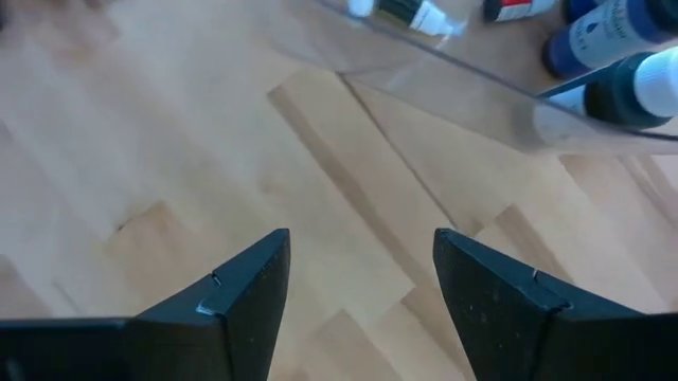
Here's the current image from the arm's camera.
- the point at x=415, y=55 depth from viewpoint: 8.8 in
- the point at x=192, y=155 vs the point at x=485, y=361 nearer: the point at x=485, y=361
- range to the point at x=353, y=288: 8.6 in
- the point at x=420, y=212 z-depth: 8.8 in
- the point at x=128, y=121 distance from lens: 8.0 in
